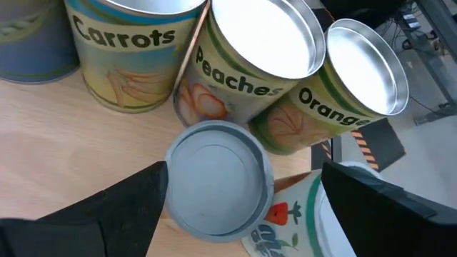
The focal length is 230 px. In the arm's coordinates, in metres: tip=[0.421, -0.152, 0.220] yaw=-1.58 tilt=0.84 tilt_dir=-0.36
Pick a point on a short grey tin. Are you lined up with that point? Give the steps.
Short grey tin: at (217, 175)
Where the gripper would land if lowered straight down: (229, 179)
Gap right in the image ≈ -0.007 m
Gap up in the image ≈ 0.002 m
Image right, in the arm's axes = (cos(yaw), sin(yaw)) = (cos(-1.58), sin(-1.58)) = (-0.009, -1.000)
Image up, in the arm's axes = (-sin(yaw), cos(yaw)) = (1.000, -0.009)
Move = gap right × image right + gap up × image up = -0.007 × (-0.009, -1.000) + 0.002 × (1.000, -0.009) = (0.002, 0.007) m
Target = tip + move = (0.421, -0.152) + (0.002, 0.007) = (0.423, -0.145) m
Distance to move = √(0.002² + 0.007²) = 0.007 m
Lined up (within 0.02 m)? 0.007 < 0.02, so yes
